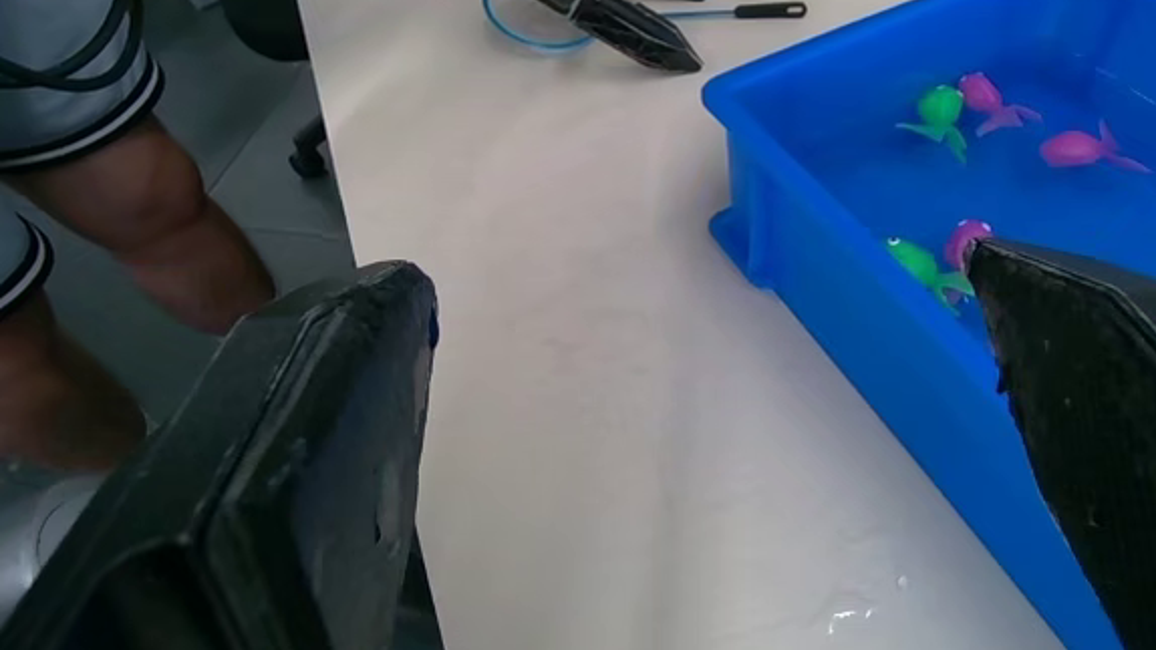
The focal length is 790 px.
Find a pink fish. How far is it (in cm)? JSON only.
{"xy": [981, 97], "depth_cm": 34.1}
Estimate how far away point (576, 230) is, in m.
0.356
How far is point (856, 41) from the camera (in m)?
0.304
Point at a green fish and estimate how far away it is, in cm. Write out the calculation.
Pixel: (941, 105)
Endpoints: (932, 139), (959, 91)
Size in pixels = √((959 - 932)² + (139 - 91)²) = 55 px
Physical size ≈ 2.4 cm
Distance from the camera = focal length × physical size / size in pixels = 790 × 2.4 / 55 = 34.5 cm
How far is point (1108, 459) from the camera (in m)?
0.072
